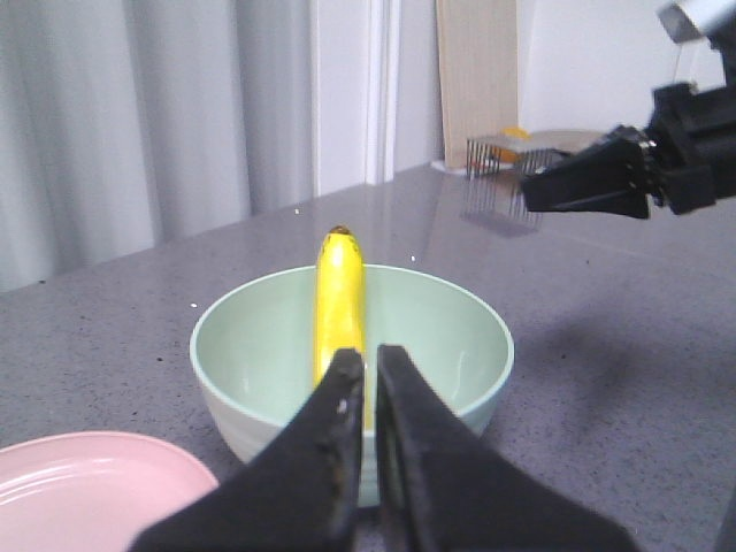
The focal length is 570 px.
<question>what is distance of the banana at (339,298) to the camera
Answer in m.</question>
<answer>Around 0.411 meters.</answer>
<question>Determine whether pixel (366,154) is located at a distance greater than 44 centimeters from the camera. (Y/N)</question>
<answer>Y.</answer>
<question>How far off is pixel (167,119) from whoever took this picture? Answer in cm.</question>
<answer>Around 69.1 centimeters.</answer>
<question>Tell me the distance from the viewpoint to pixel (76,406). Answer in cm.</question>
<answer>Around 41.8 centimeters.</answer>
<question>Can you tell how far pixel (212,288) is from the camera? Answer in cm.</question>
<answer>Around 60.0 centimeters.</answer>
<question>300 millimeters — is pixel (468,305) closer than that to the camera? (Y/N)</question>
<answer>N.</answer>
